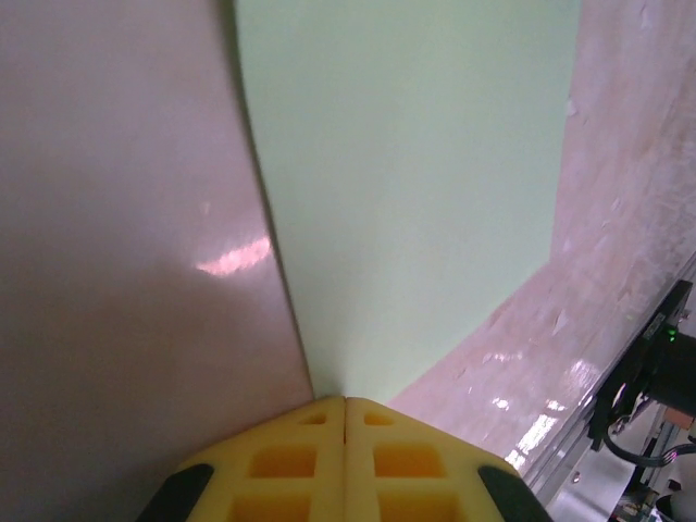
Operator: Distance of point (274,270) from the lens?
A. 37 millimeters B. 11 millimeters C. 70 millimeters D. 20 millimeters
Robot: C
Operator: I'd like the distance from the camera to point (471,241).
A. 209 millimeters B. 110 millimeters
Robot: B
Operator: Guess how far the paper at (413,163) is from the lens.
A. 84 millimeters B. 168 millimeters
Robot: A
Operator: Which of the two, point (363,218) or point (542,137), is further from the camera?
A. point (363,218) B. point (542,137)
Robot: B
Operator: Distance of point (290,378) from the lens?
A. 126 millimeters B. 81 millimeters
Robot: B
